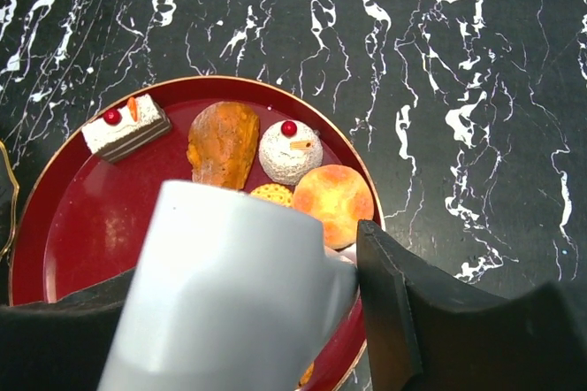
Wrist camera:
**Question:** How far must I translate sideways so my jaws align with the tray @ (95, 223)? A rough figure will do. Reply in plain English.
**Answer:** It comes to 0.18 meters left.

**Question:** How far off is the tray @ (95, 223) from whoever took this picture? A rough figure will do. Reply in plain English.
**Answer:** I'd estimate 0.34 meters.

